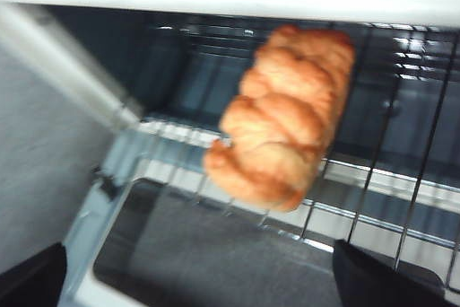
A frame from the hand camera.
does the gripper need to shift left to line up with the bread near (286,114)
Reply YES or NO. NO
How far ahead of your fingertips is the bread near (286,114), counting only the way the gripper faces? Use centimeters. 8.8
